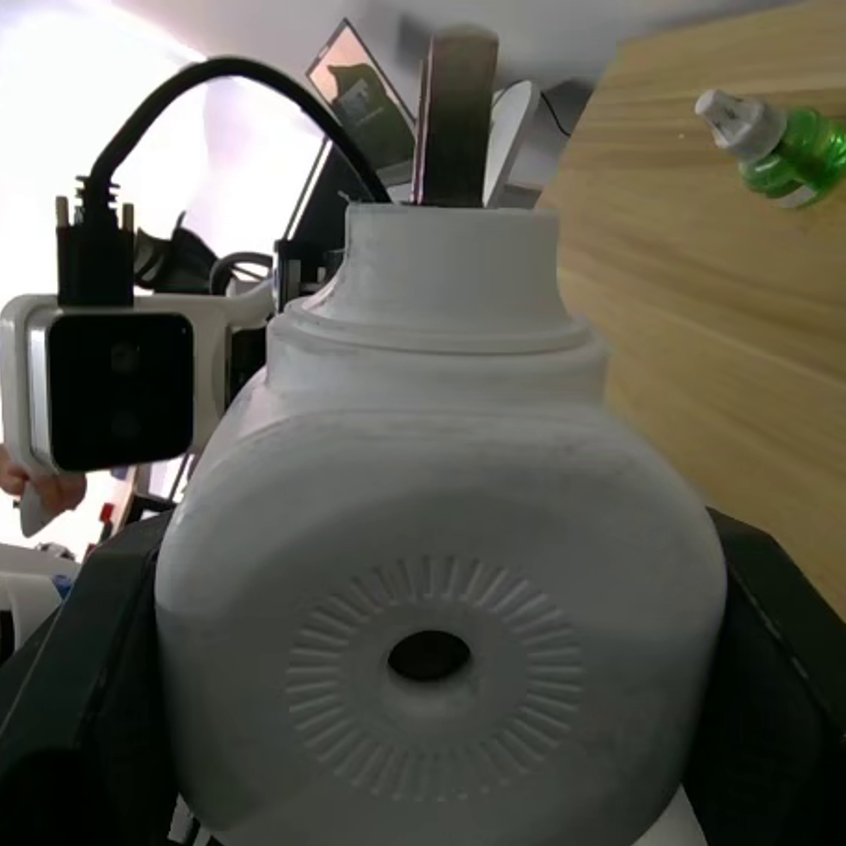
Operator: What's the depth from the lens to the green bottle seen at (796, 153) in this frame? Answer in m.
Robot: 0.352 meters
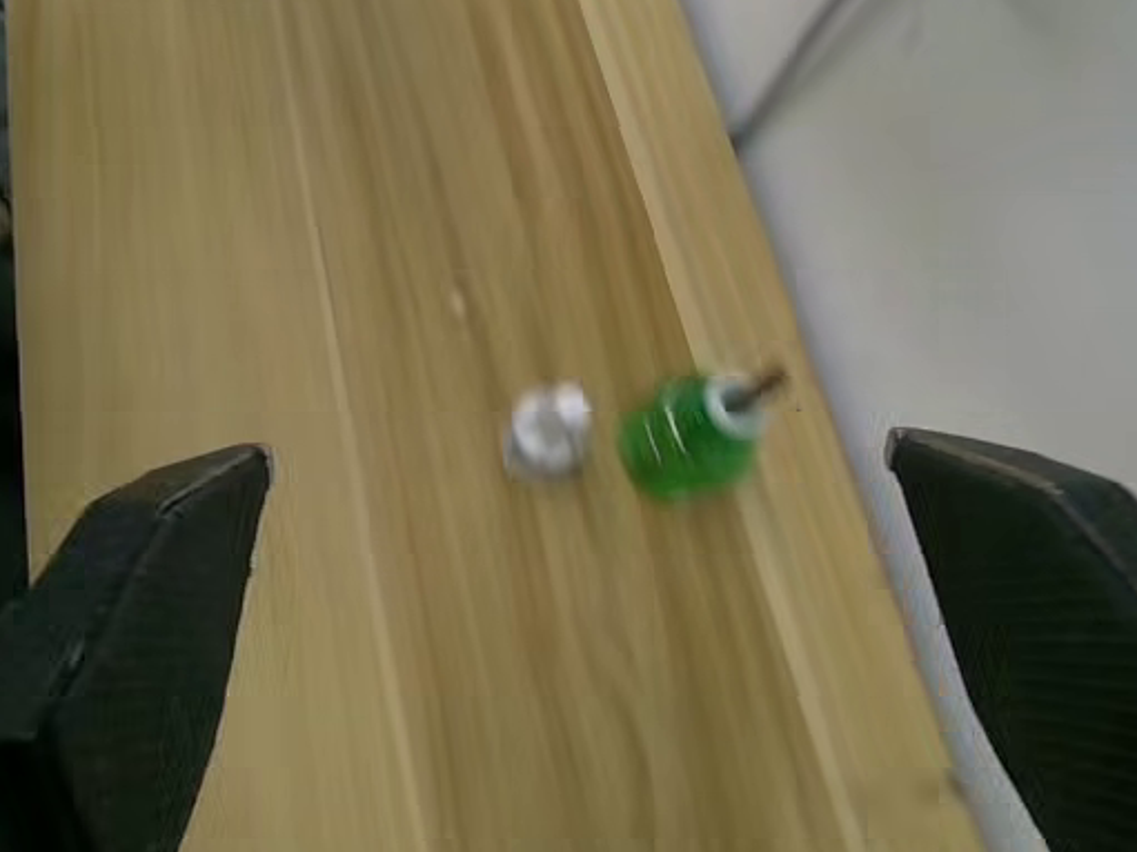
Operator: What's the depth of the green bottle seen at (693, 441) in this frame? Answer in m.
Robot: 0.290 meters
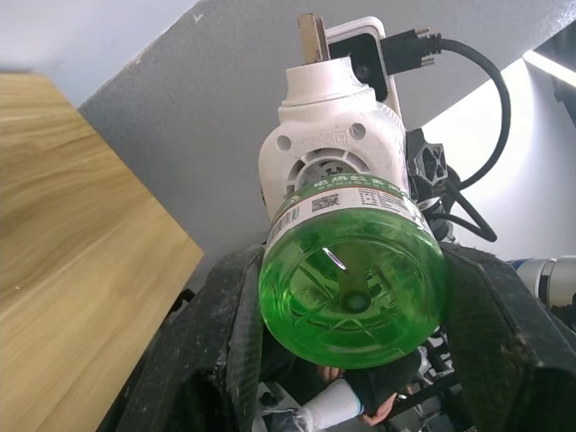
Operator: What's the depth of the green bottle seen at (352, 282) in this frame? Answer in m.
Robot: 0.090 meters
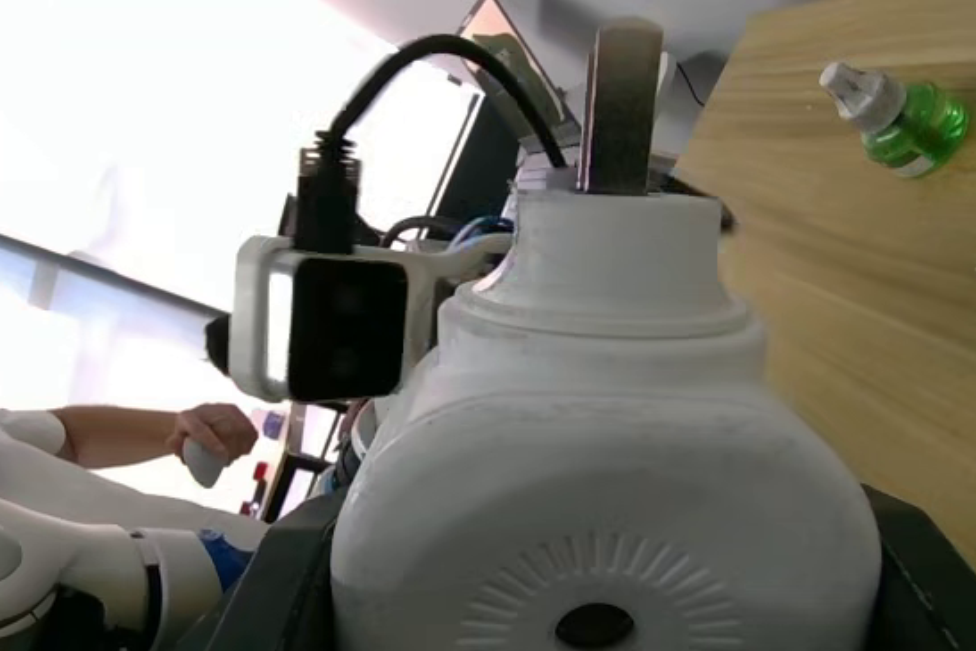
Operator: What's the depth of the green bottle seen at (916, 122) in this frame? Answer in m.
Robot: 0.354 meters
